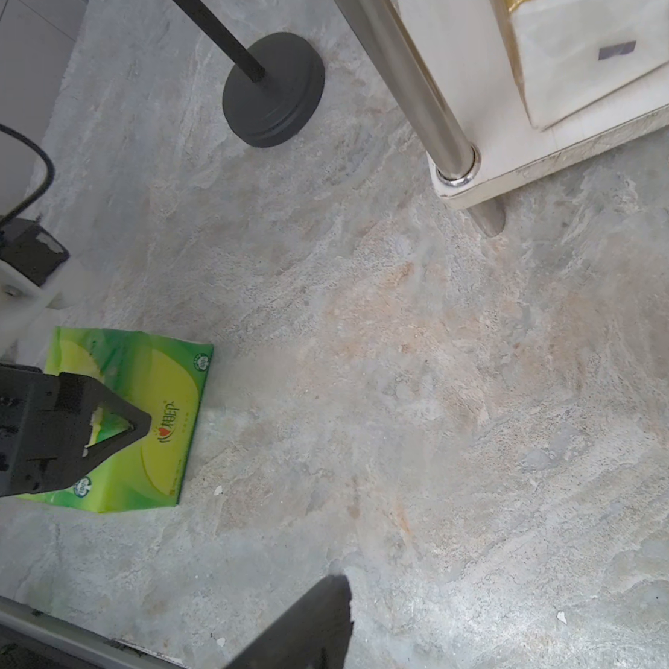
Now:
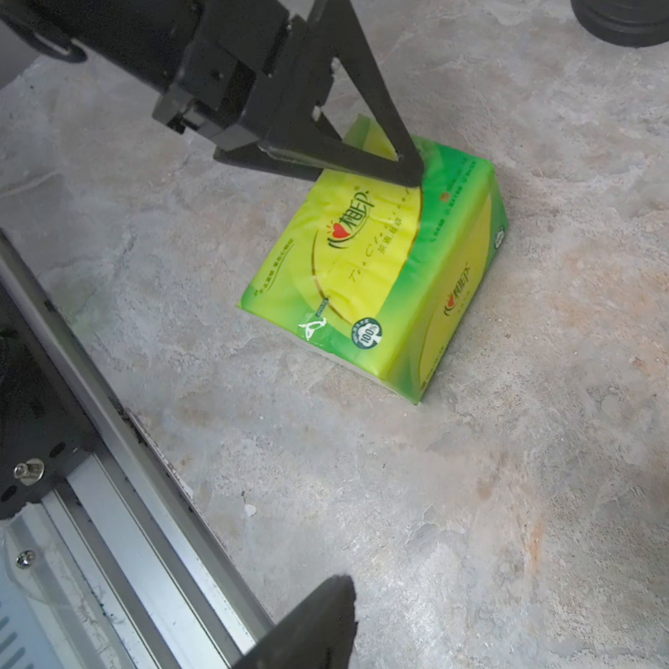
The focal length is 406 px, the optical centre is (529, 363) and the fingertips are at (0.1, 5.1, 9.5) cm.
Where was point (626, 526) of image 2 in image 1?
[452, 462]
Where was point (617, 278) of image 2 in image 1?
[364, 301]
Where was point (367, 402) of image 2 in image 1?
[255, 513]
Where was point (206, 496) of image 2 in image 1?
[190, 655]
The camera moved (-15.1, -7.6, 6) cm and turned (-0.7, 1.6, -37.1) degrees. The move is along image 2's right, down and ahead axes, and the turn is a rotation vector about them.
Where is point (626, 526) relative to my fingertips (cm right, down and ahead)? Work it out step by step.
In image 1: (452, 462)
Lens distortion: small
Without the rotation = (452, 462) rotated by (0.7, -1.6, 37.1) degrees = (398, 387)
Shift in x = 398 - 626 = -228 px
Pixels from centre = 398 - 529 = -131 px
Depth = (focal length × move right - pixels from centre × move ahead) / shift = (406 × (-15.1) - (-131) × 6) / (-228) = (-6130.6 - (-786)) / (-228) = -5344.6 / (-228) = 23.4 cm
Right of the camera ≈ 5.6 cm
Down from the camera ≈ 8.7 cm
Offset = (right, down, depth) - fingertips = (5.6, 8.7, 23.4) - (0.1, 5.1, 9.5) = (5.5, 3.6, 13.9) cm
Between the fingers? no
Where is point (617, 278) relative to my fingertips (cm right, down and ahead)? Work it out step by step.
In image 1: (364, 301)
Lens distortion: small
Without the rotation = (364, 301) rotated by (0.7, -1.6, 37.1) degrees = (424, 204)
Shift in x = 424 - 617 = -193 px
Pixels from centre = 424 - 529 = -105 px
Depth = (focal length × move right - pixels from centre × move ahead) / shift = (406 × (-15.1) - (-105) × 6) / (-193) = (-6130.6 - (-630)) / (-193) = -5500.6 / (-193) = 28.5 cm
Right of the camera ≈ 6.2 cm
Down from the camera ≈ -5.6 cm
Offset = (right, down, depth) - fingertips = (6.2, -5.6, 28.5) - (0.1, 5.1, 9.5) = (6.1, -10.7, 19.0) cm
Between the fingers? no
